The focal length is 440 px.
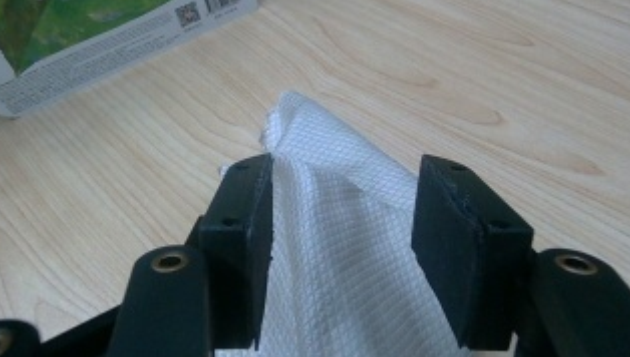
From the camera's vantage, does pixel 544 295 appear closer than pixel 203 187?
Yes

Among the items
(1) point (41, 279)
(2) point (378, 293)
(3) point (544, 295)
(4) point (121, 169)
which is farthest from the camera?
(4) point (121, 169)

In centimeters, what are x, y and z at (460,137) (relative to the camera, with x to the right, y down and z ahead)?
(7.5, -2.1, 22.6)

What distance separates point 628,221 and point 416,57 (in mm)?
138

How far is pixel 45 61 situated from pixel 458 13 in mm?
258

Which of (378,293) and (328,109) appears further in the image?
(328,109)

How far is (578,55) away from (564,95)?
1.35 inches

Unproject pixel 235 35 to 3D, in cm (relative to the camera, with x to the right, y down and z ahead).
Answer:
(-5.3, -9.7, 29.0)

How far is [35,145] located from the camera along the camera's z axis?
0.251 metres

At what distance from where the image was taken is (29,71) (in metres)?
0.253

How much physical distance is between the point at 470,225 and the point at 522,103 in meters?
0.184

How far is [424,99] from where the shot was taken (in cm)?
24.2

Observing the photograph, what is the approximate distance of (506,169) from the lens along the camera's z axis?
0.698 feet

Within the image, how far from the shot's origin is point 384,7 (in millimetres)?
292

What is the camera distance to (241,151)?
0.768 feet

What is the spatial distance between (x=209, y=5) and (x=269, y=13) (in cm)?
4.2

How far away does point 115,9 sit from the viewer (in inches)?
10.03

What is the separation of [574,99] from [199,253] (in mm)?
231

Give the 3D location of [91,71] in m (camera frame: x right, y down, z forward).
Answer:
(-0.144, -0.069, 0.275)

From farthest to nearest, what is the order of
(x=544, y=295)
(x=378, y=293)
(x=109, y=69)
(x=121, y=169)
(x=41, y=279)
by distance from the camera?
(x=109, y=69) → (x=121, y=169) → (x=41, y=279) → (x=378, y=293) → (x=544, y=295)

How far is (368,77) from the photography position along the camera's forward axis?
25.6 cm

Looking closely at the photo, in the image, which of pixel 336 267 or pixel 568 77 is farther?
pixel 568 77

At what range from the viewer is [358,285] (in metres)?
0.177
